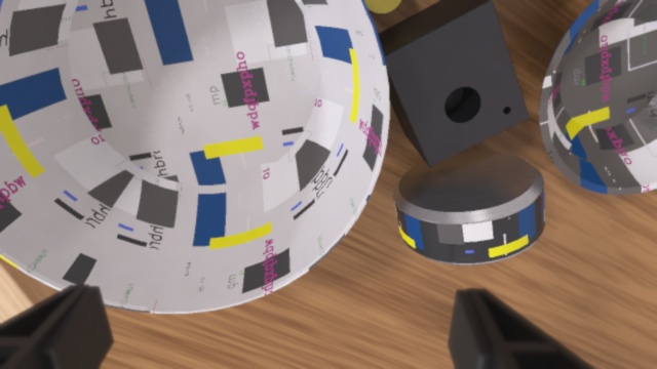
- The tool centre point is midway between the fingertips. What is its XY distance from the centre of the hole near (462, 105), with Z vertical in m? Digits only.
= 0.093
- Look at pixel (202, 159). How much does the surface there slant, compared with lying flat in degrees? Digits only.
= 0
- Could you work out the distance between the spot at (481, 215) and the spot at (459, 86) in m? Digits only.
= 0.067
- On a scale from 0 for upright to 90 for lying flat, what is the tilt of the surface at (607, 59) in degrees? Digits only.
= 90
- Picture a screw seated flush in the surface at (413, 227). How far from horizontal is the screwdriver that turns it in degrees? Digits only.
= 27
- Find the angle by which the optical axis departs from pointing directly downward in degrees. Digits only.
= 25
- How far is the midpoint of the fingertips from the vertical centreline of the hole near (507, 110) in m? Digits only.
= 0.117
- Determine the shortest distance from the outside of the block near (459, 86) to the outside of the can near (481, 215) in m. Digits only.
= 0.019
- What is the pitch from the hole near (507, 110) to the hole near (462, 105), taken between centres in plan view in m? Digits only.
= 0.024
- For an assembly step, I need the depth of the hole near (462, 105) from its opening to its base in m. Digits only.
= 0.026
